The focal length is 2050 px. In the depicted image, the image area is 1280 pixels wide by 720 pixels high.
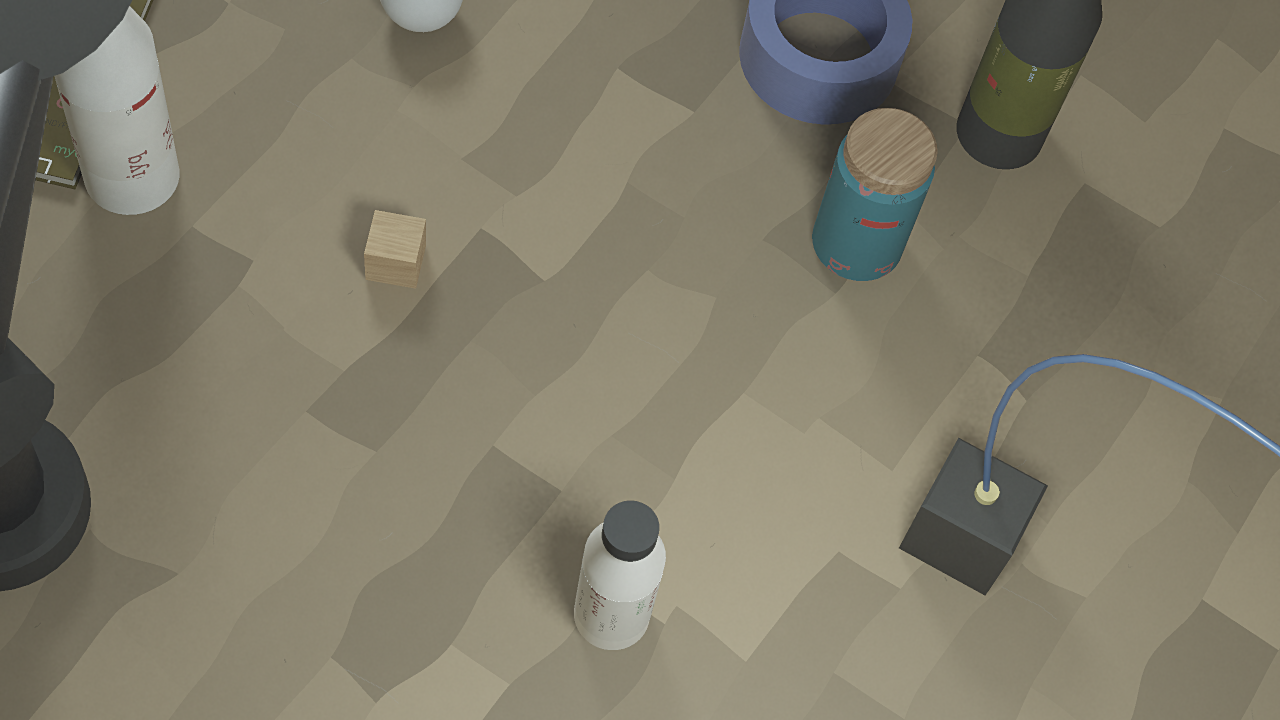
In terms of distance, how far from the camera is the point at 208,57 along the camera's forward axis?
4.452 feet

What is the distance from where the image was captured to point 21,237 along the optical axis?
0.961 m

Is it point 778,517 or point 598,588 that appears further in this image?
point 778,517

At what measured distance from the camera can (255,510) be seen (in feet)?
3.977

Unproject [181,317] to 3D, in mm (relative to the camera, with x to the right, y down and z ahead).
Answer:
(-284, -26, 1267)

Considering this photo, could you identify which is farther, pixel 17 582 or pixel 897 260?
pixel 897 260

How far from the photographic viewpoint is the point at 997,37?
128.5 cm

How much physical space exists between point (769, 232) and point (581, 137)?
14.0cm

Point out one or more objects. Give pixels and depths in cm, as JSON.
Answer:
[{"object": "cube", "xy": [395, 249], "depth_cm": 126.5}, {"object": "jar", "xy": [874, 194], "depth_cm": 123.2}]

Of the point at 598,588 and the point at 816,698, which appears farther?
the point at 816,698

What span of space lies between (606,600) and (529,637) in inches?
3.38

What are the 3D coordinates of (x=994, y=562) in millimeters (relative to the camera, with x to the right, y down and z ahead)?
(206, 118, 1188)

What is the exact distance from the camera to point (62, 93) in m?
1.197

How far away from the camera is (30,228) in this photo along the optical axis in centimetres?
128.6

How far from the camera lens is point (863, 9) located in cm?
139.6

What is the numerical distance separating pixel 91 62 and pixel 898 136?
0.474m

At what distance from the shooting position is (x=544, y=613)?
119.9 centimetres

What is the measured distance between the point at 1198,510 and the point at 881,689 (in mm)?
239
